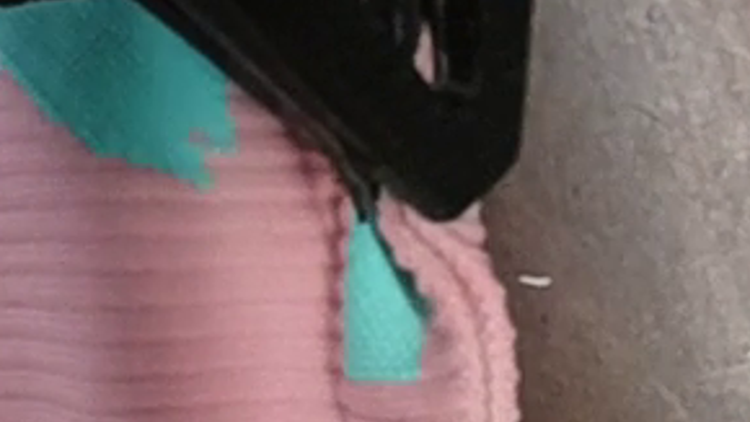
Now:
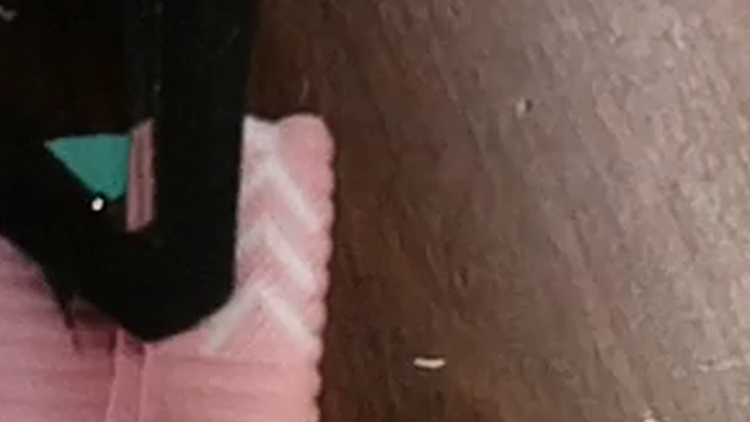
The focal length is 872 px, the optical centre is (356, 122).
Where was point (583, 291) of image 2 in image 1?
[695, 213]
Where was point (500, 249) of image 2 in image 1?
[614, 165]
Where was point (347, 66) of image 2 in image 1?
out of view
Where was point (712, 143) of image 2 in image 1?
out of view
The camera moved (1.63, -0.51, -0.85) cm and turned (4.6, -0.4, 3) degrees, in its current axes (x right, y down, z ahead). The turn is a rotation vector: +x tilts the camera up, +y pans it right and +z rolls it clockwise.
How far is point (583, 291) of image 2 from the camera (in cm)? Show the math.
Match in image 1: (695, 213)
Lens distortion: too large to triangulate
Depth ≈ 12.2 cm
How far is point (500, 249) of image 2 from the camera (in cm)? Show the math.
Match in image 1: (614, 165)
Lens distortion: too large to triangulate
Depth ≈ 12.5 cm
